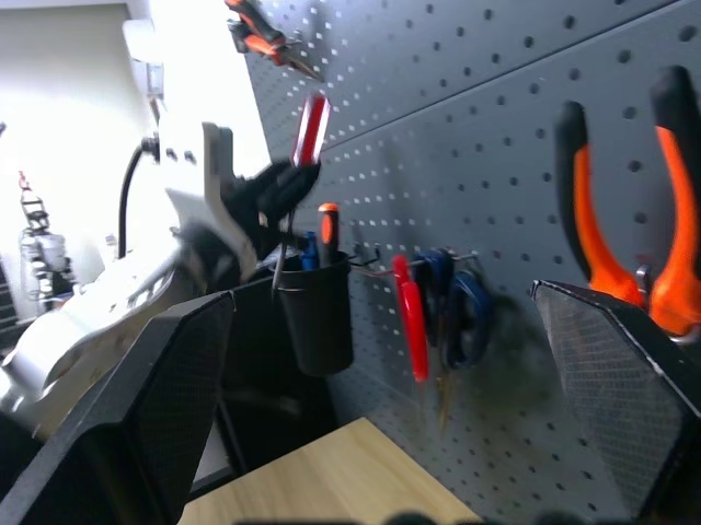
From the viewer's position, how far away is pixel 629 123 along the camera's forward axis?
0.19 m

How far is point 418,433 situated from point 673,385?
0.47 m

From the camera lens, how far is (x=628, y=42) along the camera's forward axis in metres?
0.18

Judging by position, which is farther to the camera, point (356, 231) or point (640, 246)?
point (356, 231)

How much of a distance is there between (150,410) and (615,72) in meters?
0.22

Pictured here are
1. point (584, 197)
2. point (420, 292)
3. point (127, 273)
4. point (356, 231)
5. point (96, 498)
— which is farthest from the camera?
point (356, 231)

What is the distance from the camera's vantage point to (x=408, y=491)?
47.6cm

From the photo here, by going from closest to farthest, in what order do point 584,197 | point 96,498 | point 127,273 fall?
point 96,498 → point 584,197 → point 127,273

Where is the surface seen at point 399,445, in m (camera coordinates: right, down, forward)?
(0.070, 0.241, 0.559)

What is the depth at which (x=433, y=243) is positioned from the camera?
1.151ft

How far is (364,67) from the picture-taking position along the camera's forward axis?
369 millimetres

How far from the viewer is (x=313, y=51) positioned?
0.44m

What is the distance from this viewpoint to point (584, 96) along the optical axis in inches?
8.06

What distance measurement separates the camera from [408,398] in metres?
0.49

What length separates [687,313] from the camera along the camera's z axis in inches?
6.36

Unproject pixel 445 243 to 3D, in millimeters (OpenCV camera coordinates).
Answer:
(78, -16, 335)

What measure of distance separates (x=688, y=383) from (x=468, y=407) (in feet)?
1.12

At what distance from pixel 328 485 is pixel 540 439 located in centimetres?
31.0

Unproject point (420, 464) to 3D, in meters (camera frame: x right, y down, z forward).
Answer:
(0.089, 0.243, 0.511)

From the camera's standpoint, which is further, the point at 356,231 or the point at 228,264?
the point at 356,231

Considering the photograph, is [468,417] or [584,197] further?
[468,417]

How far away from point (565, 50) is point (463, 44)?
74mm

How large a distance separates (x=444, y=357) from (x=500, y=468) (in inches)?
4.43
